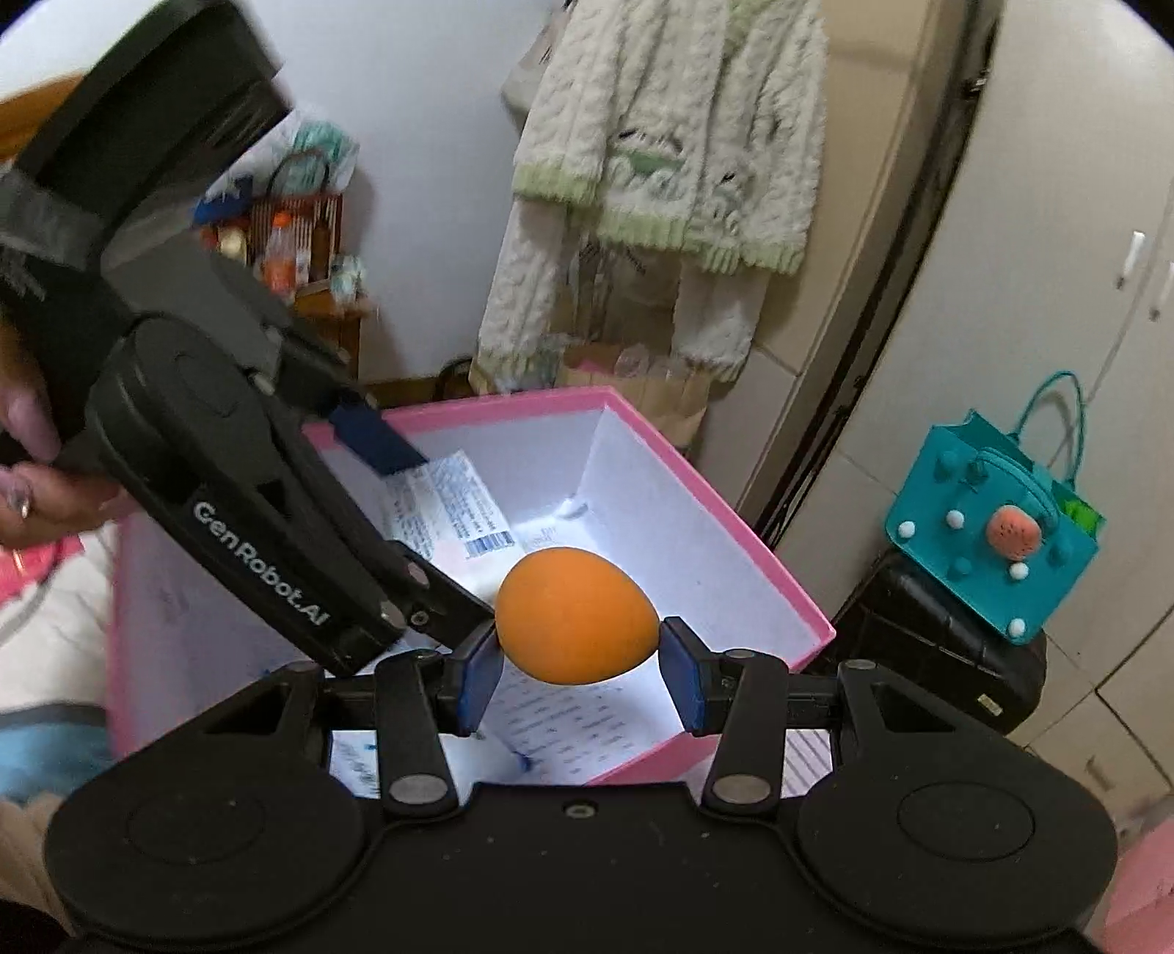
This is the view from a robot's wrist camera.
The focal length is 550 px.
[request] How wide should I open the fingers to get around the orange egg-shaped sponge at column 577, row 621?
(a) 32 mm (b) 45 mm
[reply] b
